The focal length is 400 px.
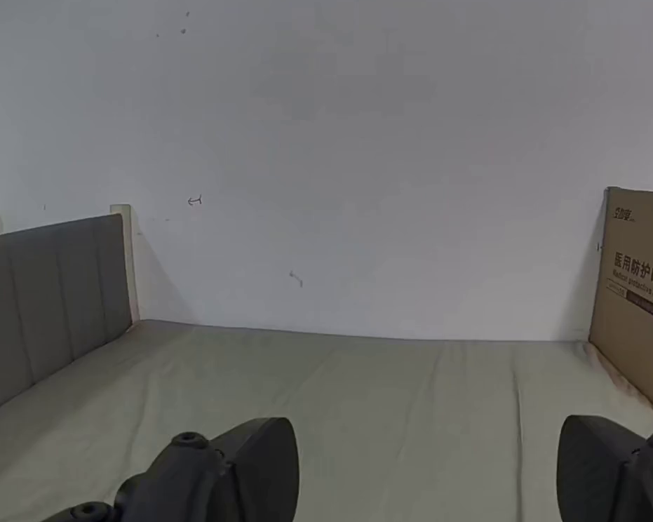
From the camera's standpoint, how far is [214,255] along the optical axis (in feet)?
4.023

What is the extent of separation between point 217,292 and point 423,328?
2.133ft

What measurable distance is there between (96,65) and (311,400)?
4.339 ft

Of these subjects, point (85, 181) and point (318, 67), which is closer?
point (318, 67)

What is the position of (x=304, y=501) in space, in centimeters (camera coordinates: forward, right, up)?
(52.8, -4.9, -35.2)

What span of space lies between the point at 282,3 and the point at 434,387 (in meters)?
1.143

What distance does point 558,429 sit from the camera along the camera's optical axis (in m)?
0.638

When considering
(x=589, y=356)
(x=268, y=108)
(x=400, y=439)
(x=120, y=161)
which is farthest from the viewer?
(x=120, y=161)

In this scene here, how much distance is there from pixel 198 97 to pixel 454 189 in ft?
2.699

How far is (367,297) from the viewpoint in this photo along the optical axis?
115.8 cm

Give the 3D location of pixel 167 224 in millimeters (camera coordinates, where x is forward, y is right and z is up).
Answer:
(1241, -518, 112)

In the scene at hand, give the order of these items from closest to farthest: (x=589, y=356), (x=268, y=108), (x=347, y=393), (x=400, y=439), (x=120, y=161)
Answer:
(x=400, y=439) < (x=347, y=393) < (x=589, y=356) < (x=268, y=108) < (x=120, y=161)

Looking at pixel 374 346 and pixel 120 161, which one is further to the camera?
pixel 120 161

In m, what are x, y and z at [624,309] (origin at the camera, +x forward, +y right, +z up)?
(0.845, 0.781, -0.137)

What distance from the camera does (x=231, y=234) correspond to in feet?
3.949

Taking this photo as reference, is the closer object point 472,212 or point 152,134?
point 472,212

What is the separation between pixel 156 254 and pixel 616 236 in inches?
55.81

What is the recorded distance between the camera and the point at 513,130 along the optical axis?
98.8 cm

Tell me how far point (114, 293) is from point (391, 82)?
1042 millimetres

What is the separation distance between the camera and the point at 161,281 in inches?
50.44

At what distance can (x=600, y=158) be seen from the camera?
94.1 cm

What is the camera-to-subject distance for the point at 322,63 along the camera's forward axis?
3.468 ft

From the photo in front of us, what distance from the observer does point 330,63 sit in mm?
1053
